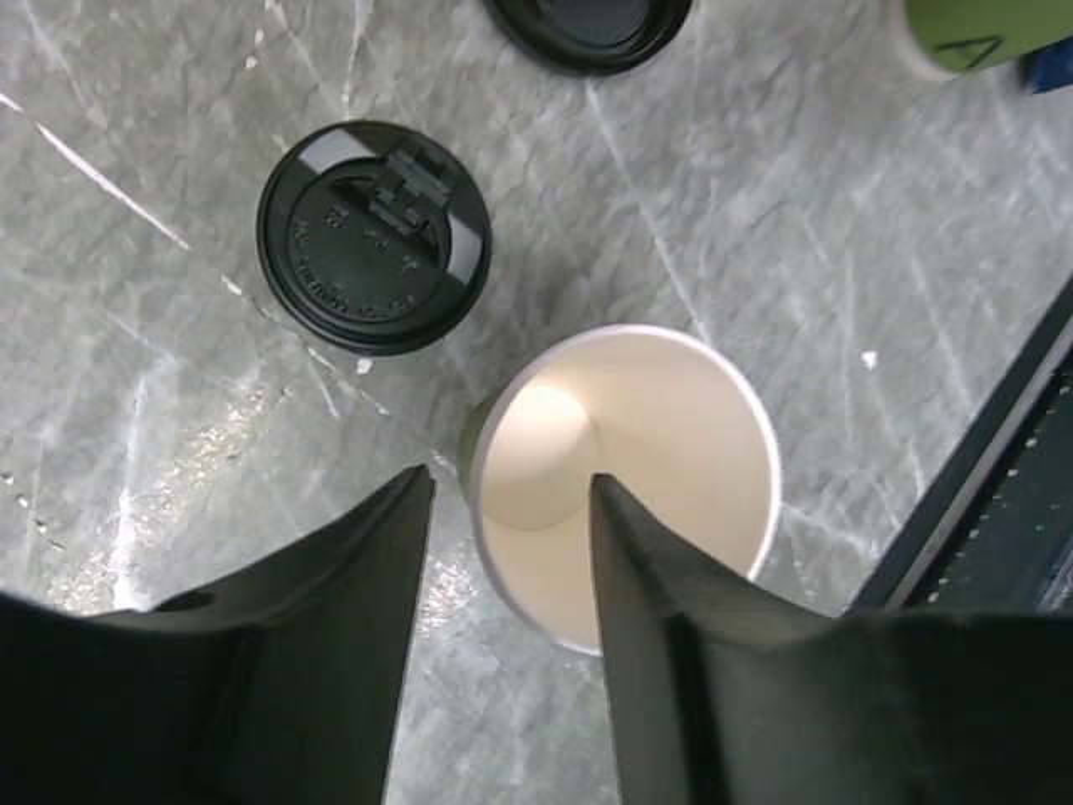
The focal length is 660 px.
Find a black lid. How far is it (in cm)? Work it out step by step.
Pixel: (374, 227)
Edge pixels: (275, 171), (472, 302)
Apparent size = sqrt((472 - 275)**2 + (302 - 171)**2) = 237 px
Actual size ~ 8.5 cm
Distance from the camera = focal length * actual size / apparent size = 660 * 8.5 / 237 = 23.7 cm
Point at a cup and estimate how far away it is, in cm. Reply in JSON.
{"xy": [634, 403], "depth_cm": 24.1}
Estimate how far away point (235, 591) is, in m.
0.079
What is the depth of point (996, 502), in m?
0.350
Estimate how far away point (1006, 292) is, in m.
0.351
